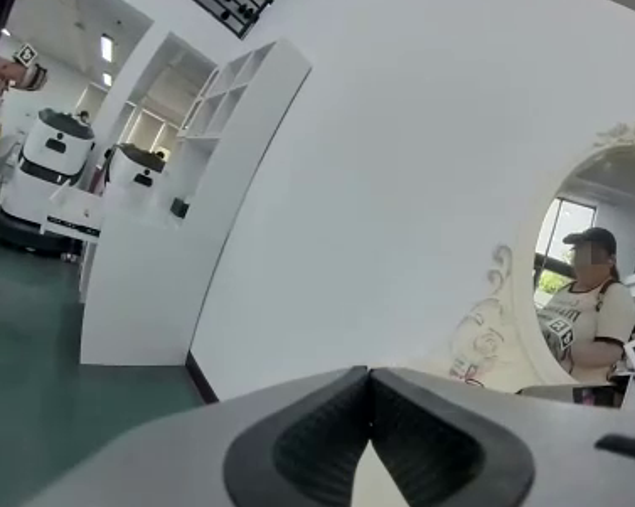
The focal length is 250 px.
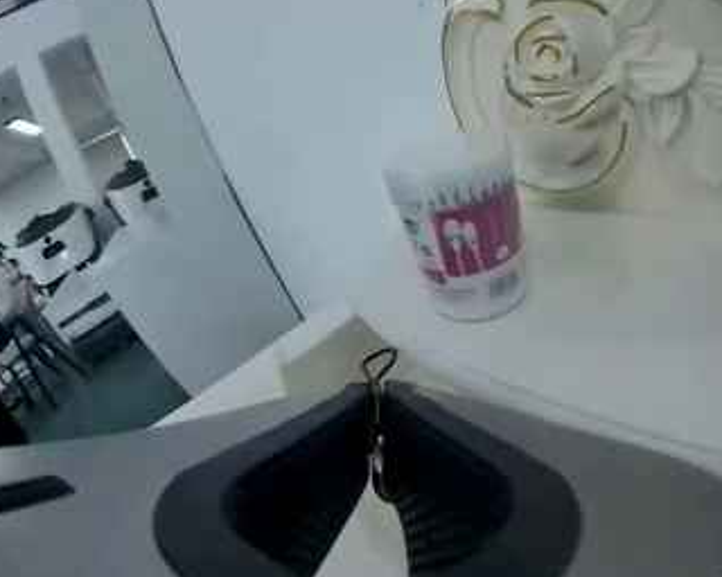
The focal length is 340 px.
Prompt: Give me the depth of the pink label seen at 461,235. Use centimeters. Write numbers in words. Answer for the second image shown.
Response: Thirteen centimetres

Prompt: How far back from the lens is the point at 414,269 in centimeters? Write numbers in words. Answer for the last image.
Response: Twenty-one centimetres

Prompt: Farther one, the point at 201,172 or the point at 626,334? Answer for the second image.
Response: The point at 201,172

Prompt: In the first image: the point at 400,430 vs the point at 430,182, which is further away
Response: The point at 430,182

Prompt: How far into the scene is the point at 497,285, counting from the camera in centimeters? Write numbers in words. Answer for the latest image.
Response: Fourteen centimetres

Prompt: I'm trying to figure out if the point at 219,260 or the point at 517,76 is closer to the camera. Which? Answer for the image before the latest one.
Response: The point at 517,76

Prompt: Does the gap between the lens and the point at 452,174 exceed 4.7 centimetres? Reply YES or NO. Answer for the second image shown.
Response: YES

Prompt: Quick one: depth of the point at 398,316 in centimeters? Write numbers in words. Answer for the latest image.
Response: Nineteen centimetres

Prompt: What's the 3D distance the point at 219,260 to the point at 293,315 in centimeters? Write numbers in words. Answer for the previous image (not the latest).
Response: Sixty-six centimetres

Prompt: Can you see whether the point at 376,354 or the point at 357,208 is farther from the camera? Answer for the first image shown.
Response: The point at 357,208

